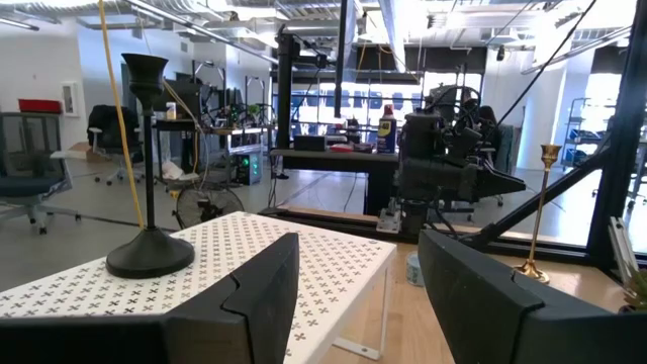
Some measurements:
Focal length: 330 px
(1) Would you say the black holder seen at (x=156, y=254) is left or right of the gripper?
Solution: Left.
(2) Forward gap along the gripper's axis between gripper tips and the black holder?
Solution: 0.130 m.
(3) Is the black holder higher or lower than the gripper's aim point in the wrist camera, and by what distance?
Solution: Down 0.086 m.
